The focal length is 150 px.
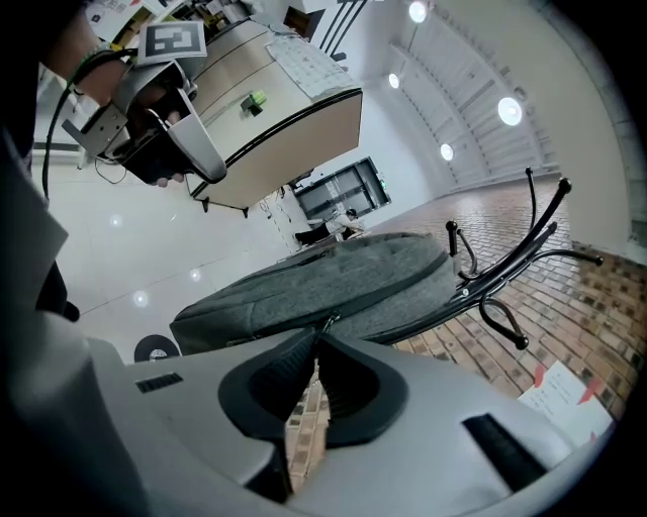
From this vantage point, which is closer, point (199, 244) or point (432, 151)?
point (199, 244)

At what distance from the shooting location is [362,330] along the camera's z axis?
0.129m

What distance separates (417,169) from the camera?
4.113m

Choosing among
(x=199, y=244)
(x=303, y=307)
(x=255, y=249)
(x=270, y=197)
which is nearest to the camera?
(x=303, y=307)

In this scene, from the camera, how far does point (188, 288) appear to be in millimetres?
922

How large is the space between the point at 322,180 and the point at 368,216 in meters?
1.902

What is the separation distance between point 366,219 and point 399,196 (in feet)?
4.415

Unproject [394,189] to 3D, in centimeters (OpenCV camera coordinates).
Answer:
(237.8, -214.8, 441.3)

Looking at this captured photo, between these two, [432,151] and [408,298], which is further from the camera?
[432,151]

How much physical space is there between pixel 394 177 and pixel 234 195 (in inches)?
186.44

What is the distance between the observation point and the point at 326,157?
62.31 inches

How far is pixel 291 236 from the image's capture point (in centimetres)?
330.1

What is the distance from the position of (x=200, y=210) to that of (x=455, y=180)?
6733 mm

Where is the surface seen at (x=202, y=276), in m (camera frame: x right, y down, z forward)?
(-0.983, 0.169, 1.082)

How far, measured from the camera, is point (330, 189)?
4.736 metres

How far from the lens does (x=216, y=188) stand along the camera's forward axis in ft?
4.106

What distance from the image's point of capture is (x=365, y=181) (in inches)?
178.20

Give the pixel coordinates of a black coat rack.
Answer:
(516, 257)
